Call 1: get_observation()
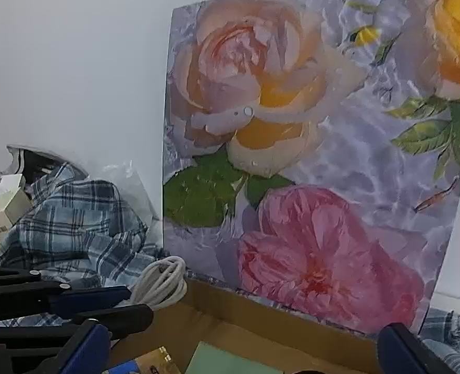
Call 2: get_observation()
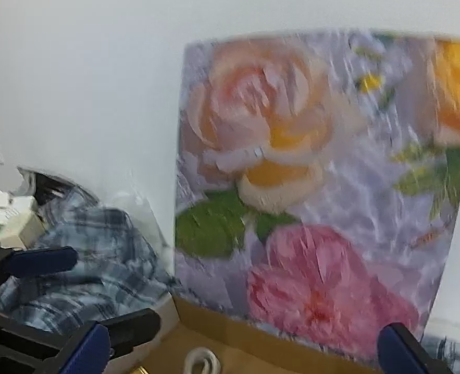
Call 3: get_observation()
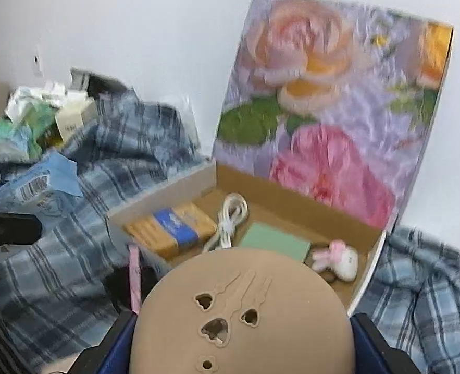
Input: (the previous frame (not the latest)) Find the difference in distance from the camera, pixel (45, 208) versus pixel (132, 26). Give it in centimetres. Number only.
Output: 10.7
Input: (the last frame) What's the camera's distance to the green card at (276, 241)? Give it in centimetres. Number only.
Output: 34.4
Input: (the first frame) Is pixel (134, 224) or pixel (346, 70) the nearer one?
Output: pixel (346, 70)
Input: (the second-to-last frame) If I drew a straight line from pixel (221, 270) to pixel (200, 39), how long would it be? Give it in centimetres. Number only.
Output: 27.0
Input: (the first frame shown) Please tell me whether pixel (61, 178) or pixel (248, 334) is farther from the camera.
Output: pixel (61, 178)
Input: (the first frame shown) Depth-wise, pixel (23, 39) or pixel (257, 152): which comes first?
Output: pixel (257, 152)
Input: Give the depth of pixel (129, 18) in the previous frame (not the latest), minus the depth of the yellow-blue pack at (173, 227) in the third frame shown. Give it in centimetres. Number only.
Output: 6.5
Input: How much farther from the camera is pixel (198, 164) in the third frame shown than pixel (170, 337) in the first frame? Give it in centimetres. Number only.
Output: 21.4
